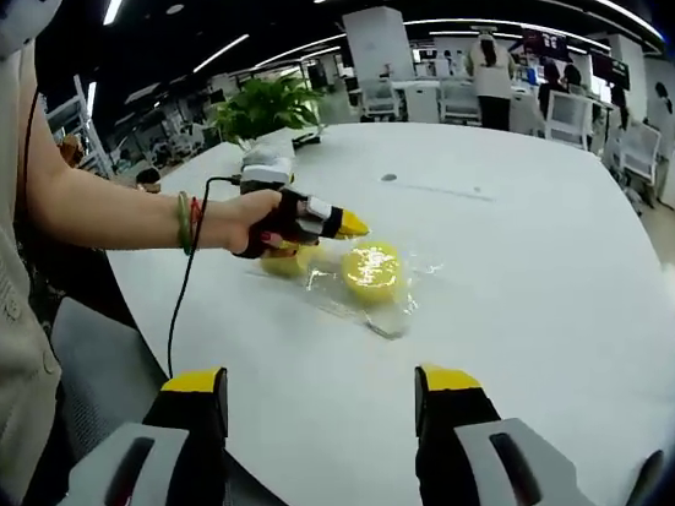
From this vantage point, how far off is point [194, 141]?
493.3 cm
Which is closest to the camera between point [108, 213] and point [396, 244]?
point [108, 213]
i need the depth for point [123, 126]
377.6 cm
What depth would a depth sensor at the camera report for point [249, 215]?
29.5 cm
